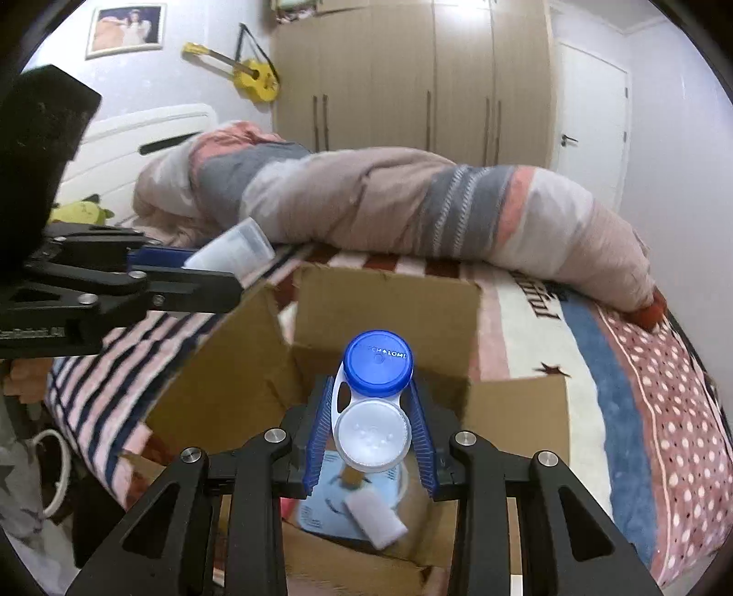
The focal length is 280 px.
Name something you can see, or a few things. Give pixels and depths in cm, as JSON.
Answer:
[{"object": "bottle", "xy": [233, 247], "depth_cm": 11.6}, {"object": "small white block", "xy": [376, 518], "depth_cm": 17.6}]

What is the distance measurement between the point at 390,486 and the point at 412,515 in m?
0.04

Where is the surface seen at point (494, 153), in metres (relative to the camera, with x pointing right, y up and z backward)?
(0.899, 1.109, -1.597)

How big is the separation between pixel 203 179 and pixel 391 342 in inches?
29.34

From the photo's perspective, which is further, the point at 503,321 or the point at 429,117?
the point at 429,117

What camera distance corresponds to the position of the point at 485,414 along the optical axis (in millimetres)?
163

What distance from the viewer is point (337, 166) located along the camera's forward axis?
1.839 feet

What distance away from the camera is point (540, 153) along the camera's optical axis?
4.826ft

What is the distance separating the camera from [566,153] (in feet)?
5.71

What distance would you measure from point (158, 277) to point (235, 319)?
0.257ft

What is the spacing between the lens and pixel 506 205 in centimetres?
44.3

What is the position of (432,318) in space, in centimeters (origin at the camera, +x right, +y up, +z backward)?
(4.9, -0.4, -20.4)

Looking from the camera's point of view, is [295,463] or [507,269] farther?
[507,269]

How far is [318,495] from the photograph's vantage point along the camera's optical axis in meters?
0.20

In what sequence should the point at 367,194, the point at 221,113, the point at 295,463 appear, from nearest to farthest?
the point at 295,463, the point at 367,194, the point at 221,113

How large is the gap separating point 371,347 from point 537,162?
2.15 meters

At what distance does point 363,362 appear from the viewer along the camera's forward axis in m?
0.12

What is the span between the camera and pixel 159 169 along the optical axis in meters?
0.61
